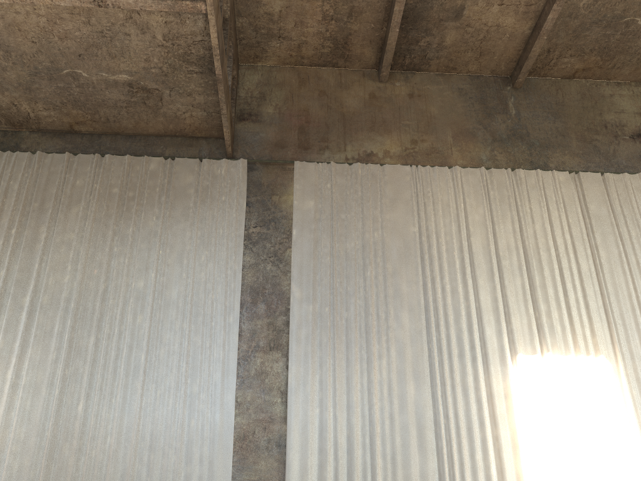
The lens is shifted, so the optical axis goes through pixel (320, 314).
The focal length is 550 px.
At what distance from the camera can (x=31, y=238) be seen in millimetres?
10428

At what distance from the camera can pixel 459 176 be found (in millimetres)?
11665

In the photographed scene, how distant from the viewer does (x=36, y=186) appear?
10.9 m

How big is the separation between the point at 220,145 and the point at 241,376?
517 cm

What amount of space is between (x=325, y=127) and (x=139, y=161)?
4065 mm

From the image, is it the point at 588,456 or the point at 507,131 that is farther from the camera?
the point at 507,131

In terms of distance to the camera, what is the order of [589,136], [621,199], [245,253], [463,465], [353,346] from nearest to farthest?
[463,465], [353,346], [245,253], [621,199], [589,136]

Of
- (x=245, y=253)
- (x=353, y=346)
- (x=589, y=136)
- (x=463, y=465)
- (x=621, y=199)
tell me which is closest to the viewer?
(x=463, y=465)

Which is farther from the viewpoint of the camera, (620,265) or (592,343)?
(620,265)

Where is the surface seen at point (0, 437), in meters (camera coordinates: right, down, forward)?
(-5.19, 1.99, 8.94)

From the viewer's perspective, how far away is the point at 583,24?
39.1ft

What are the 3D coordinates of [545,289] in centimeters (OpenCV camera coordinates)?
(439, -49, 1072)

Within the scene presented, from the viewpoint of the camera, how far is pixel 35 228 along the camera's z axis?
10.5 meters

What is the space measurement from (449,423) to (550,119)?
307 inches

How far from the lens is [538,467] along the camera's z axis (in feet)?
30.4

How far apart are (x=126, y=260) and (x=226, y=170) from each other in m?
2.78

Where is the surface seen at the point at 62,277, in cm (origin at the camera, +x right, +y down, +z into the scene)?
(-477, -70, 1016)

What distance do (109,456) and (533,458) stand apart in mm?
7074

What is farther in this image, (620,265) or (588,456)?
(620,265)

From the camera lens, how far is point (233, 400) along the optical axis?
9.47m

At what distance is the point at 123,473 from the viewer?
29.2ft

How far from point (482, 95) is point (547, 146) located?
76.6 inches

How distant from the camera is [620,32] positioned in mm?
12101
